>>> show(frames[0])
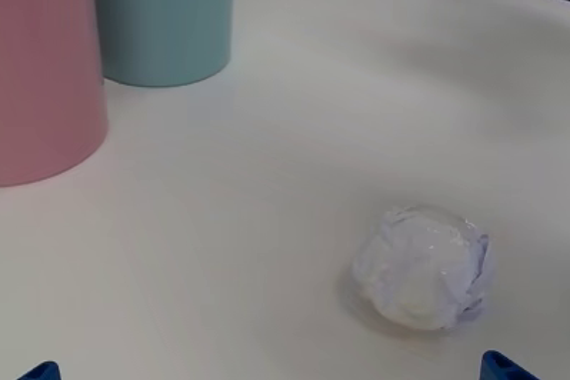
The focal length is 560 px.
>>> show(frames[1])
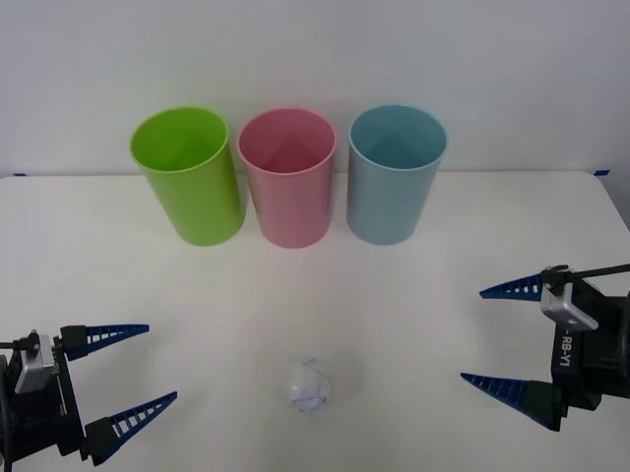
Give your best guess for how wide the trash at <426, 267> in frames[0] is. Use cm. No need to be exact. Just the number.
7
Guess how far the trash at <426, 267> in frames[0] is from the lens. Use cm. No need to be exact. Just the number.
31
